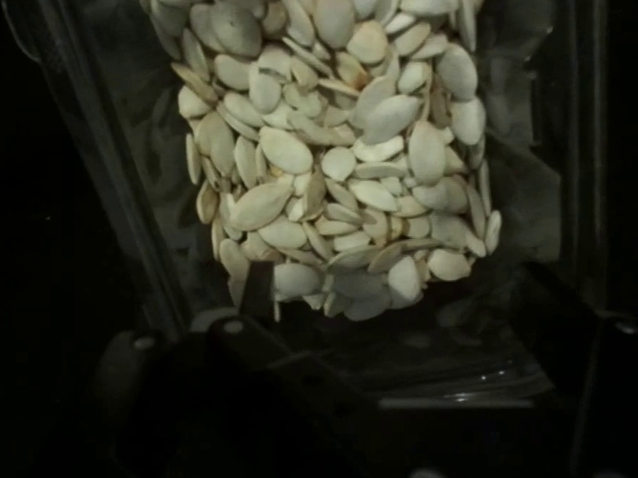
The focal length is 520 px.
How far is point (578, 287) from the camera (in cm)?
15.6
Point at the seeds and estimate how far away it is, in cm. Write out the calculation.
Location: (332, 153)
Edges: (185, 151), (483, 136)
Size in the image = sqrt((483 - 185)**2 + (151 - 136)**2) = 298 px
Real size ~ 10.4 cm
Depth = focal length * real size / size in the image = 520 * 10.4 / 298 = 18.1 cm
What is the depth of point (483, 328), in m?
0.201
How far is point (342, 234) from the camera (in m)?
0.198
